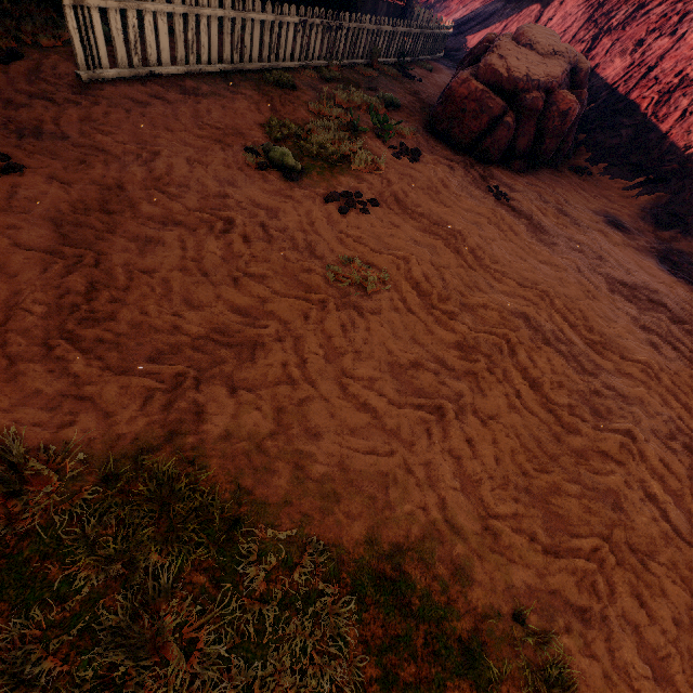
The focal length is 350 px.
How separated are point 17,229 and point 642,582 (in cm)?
531

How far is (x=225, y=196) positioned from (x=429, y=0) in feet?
94.7

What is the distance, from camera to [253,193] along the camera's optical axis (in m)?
3.99

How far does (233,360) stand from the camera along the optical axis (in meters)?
2.56

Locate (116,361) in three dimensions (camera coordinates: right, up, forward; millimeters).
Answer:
(-1534, -97, 2311)

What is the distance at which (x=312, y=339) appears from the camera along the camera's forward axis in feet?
9.38

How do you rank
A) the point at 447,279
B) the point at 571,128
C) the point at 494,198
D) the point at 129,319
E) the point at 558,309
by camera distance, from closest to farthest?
the point at 129,319, the point at 447,279, the point at 558,309, the point at 494,198, the point at 571,128

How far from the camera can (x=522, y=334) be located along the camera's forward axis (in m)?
3.76

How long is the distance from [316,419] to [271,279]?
1.45 m

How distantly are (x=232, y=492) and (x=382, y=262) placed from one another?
2774mm

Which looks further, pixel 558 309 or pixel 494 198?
pixel 494 198

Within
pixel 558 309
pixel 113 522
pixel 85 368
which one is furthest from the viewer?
pixel 558 309

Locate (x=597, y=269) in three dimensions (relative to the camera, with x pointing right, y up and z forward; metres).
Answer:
(3.92, 1.21, 5.42)

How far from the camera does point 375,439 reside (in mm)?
2494

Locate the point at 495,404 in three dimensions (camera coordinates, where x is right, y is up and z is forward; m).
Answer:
(1.29, -0.50, 3.00)

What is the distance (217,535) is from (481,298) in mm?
3427

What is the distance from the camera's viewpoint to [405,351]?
3.10 m

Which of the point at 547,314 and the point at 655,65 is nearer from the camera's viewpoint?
the point at 547,314

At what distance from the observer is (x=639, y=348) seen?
4301 mm

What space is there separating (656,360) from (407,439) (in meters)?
3.78

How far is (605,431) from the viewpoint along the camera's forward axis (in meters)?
3.19

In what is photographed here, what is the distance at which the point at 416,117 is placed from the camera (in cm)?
786
